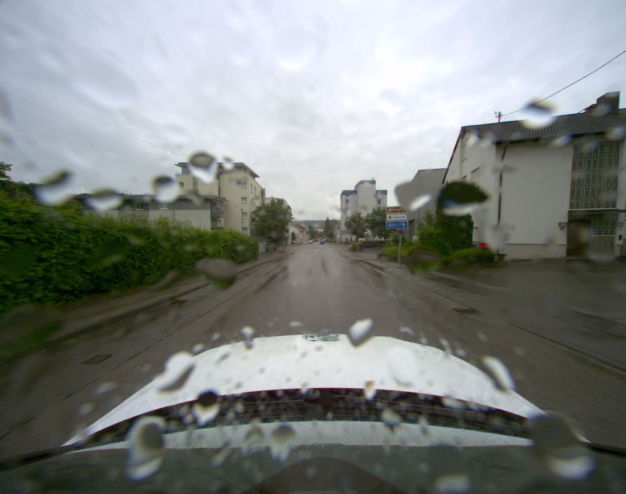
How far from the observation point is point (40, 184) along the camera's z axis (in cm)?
3084

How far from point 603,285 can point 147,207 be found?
45727 mm

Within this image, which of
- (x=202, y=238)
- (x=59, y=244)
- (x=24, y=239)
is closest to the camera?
(x=24, y=239)

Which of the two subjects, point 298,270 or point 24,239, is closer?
point 24,239

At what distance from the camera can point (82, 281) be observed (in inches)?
235

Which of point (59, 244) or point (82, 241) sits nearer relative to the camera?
point (59, 244)

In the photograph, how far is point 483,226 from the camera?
50.5 feet

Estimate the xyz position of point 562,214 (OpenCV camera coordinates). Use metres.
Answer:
(13.71, -1.73, 13.11)

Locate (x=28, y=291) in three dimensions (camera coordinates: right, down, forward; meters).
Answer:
(-6.07, 0.96, 4.92)

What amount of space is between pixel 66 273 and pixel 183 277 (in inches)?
207

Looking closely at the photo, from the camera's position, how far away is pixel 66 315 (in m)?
5.34

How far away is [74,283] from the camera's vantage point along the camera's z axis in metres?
5.82

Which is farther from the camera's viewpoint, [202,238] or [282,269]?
[282,269]

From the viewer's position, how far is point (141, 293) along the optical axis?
8.31m

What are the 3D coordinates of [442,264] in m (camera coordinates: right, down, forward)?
(7.25, 1.12, 13.60)

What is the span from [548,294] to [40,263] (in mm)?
12159

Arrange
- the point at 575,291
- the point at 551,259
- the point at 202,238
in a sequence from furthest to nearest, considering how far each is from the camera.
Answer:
the point at 551,259, the point at 202,238, the point at 575,291

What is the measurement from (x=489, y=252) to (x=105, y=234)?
1705 centimetres

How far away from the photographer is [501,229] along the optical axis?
13933 mm

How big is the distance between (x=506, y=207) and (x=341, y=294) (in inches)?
505

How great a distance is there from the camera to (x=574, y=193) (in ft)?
42.5

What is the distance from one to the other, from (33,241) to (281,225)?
3696 cm

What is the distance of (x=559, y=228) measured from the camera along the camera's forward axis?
13173 millimetres
